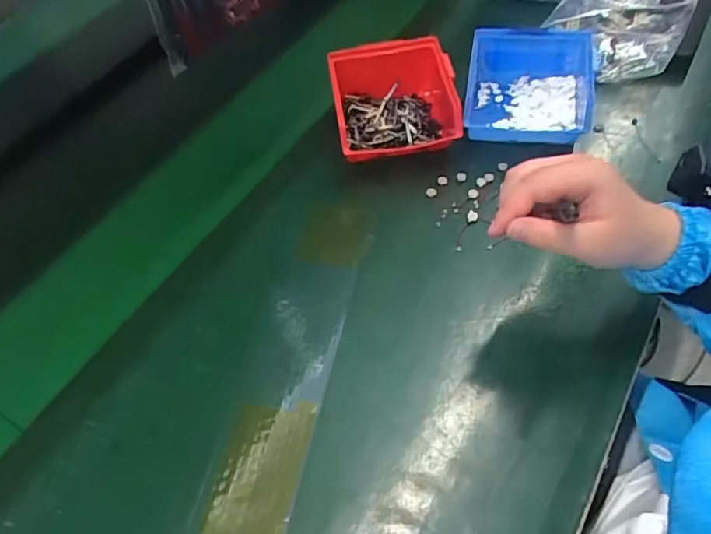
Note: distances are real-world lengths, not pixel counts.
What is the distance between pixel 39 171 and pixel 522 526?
2.045ft

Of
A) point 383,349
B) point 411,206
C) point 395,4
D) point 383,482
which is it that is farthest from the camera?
point 395,4

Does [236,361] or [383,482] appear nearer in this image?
[383,482]

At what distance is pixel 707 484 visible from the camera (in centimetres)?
27.7

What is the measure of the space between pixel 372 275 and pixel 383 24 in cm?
46.9

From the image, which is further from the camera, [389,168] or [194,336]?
[389,168]

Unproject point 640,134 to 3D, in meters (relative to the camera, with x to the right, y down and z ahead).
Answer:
(0.287, -0.133, 0.549)

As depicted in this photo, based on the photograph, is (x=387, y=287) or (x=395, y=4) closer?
(x=387, y=287)

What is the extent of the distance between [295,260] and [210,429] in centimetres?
16.7

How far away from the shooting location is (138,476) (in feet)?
1.343

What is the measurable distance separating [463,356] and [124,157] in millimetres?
447

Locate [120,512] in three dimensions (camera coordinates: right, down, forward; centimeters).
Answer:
(-16.9, 17.6, 39.2)

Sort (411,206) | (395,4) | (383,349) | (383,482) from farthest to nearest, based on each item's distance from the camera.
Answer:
(395,4), (411,206), (383,349), (383,482)

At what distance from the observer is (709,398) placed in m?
0.538

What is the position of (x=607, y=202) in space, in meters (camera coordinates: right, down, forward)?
(0.152, -0.039, 0.329)

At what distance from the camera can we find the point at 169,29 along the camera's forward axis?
42.6 cm

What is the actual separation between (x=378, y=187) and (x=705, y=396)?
38.7cm

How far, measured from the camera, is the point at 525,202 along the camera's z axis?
0.343 meters

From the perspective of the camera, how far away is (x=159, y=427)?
1.415 feet

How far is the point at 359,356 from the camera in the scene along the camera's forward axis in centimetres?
44.5

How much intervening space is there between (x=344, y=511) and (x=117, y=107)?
500mm

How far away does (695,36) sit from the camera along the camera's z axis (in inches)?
23.36

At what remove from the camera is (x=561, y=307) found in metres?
0.448
